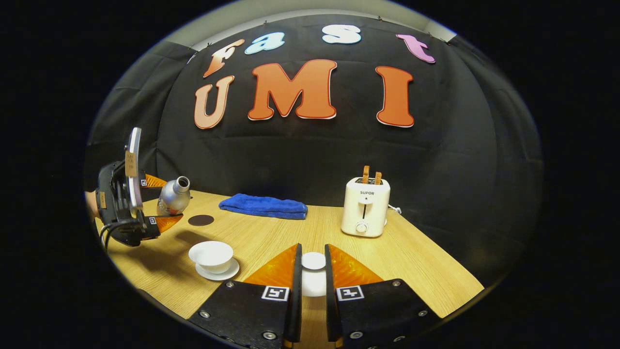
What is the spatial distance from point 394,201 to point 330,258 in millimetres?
573

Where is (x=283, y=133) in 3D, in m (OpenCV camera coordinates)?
(-0.106, -0.198, 0.572)

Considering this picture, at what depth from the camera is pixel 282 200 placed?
64.7 centimetres

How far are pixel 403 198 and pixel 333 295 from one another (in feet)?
2.053

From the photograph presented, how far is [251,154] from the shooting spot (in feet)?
2.024

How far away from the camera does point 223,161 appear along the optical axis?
64.7 centimetres

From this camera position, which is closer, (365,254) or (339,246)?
(365,254)

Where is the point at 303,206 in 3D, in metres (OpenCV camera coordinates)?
(-0.028, 0.119, 0.564)

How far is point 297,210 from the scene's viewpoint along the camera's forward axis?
0.549m

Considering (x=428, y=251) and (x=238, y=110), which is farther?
(x=238, y=110)

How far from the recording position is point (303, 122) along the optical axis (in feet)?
1.794

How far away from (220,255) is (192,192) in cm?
75.9

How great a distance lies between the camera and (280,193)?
0.657 m

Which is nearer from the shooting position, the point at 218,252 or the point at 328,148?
the point at 218,252

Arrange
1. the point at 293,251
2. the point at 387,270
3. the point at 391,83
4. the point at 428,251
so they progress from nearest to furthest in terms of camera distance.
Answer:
the point at 293,251 → the point at 387,270 → the point at 428,251 → the point at 391,83

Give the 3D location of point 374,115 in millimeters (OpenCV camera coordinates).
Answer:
(233, -260, 489)

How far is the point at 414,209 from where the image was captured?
22.13 inches

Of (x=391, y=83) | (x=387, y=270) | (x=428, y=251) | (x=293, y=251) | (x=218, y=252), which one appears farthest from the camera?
(x=391, y=83)

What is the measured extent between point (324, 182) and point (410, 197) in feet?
1.254

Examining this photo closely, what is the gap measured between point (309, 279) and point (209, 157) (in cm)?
78.1

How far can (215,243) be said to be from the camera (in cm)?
22.8

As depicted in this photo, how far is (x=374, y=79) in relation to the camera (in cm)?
44.1

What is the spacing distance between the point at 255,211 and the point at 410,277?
0.544 metres
